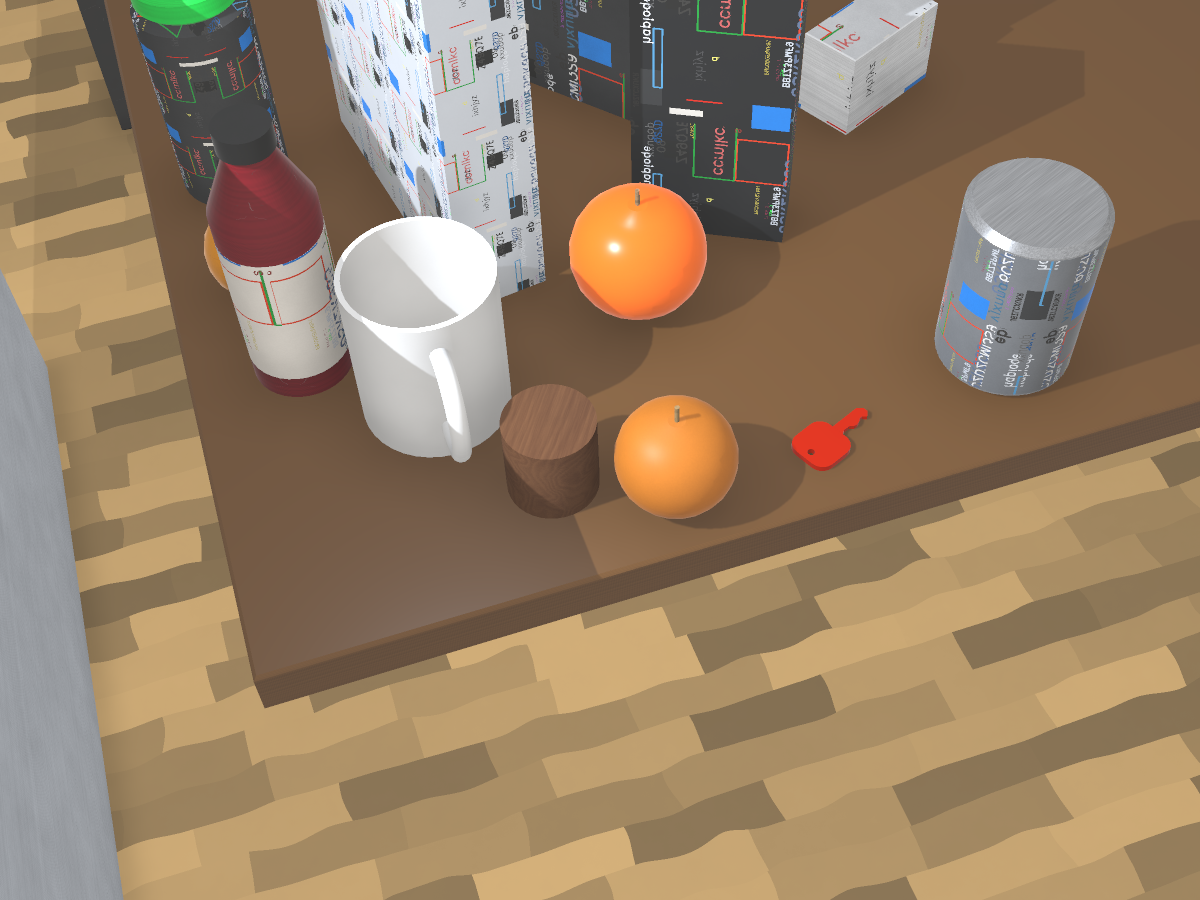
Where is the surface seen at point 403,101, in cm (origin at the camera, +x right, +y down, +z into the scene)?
(-10.5, -18.6, 80.7)

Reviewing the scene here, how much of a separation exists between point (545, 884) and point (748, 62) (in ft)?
3.405

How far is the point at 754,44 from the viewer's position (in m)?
0.790

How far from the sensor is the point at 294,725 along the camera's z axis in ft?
5.614

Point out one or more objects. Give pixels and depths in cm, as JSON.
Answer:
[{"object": "box", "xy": [865, 59], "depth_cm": 91.7}, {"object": "key", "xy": [826, 441], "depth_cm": 79.9}]

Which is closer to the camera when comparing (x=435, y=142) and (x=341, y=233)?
(x=435, y=142)

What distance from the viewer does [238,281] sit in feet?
2.518

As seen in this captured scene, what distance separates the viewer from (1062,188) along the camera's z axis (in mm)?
759

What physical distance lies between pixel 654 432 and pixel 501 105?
0.187m

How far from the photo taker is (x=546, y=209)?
920mm

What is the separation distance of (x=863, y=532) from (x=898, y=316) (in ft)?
3.360

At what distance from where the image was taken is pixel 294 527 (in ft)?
2.551

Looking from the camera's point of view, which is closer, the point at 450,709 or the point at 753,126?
the point at 753,126

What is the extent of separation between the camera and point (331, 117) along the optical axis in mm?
979

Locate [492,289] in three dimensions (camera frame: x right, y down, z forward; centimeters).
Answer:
(-5.3, -7.9, 74.5)

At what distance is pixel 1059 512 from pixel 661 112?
3.897 ft

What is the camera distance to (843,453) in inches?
31.23
